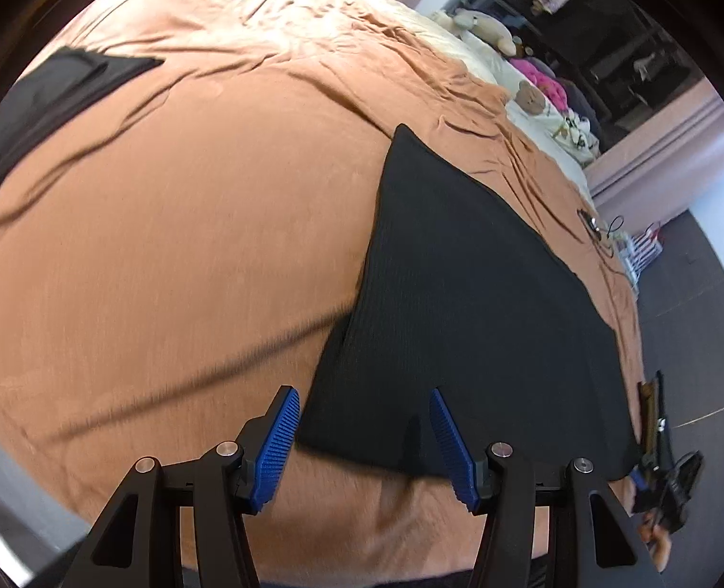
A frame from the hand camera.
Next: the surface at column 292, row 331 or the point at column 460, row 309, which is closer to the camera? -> surface at column 292, row 331
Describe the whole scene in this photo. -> A wide-angle view looks down on a bed covered with a wrinkled orange-brown sheet, with a folded piece of dark cloth lying in the middle and more dark cloth at the left edge. A black gripper with two blue-padded fingers reaches in from the bottom. Soft toys and pale bedding are visible toward the top right, with a dark floor along the right side.
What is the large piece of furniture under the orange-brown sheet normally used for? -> Sleeping or resting
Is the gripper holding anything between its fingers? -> No, its two fingers are apart and nothing appears to be gripped between them.
